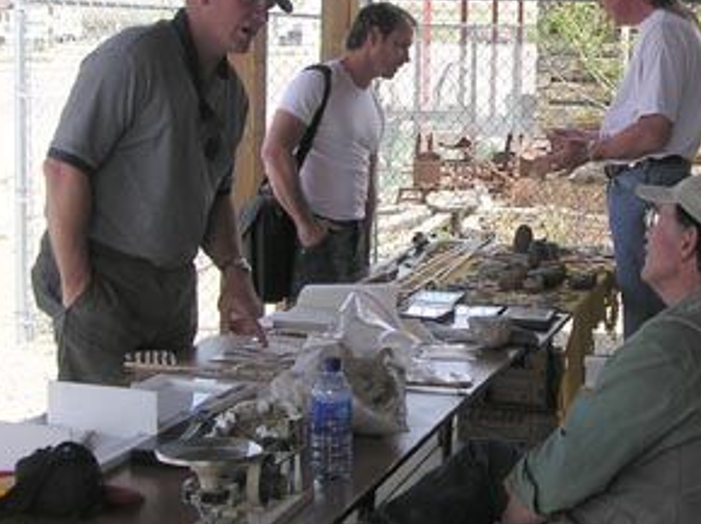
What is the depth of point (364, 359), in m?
3.213
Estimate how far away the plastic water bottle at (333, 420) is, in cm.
282.8
